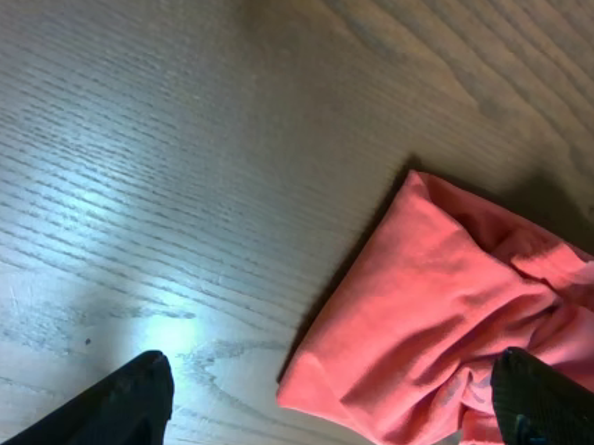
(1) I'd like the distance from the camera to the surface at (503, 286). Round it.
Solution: Roughly 25 centimetres.
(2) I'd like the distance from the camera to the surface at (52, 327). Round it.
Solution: Roughly 27 centimetres.
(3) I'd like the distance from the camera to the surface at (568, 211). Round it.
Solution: Roughly 31 centimetres.
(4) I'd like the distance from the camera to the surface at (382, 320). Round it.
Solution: Roughly 26 centimetres.
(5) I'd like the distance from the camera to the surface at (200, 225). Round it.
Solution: Roughly 26 centimetres.
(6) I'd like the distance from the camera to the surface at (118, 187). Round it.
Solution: Roughly 24 centimetres.
